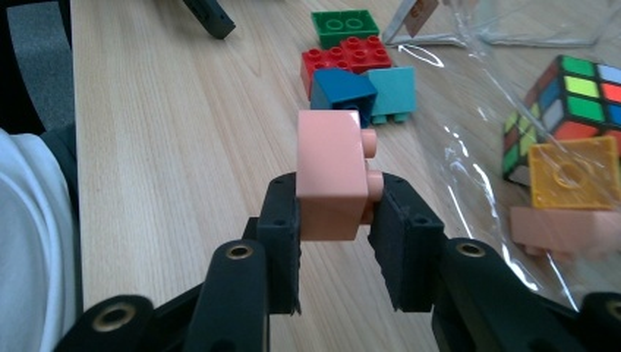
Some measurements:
**If I'm looking through this camera, how far away is point (564, 253)?**
15.0 cm

**If I'm looking through this camera, how far away is point (107, 289)?**
14.8 cm

**If I'm looking through this camera, how far away is point (359, 49)?**
23.5 cm

**If I'm looking through this camera, how far away is point (300, 316)?**
14.9 cm

